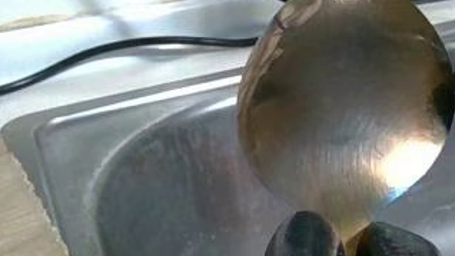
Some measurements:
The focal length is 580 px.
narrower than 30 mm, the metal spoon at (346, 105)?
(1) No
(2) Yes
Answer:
(1) No
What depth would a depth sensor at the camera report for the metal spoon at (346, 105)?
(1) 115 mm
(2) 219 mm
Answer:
(1) 115 mm
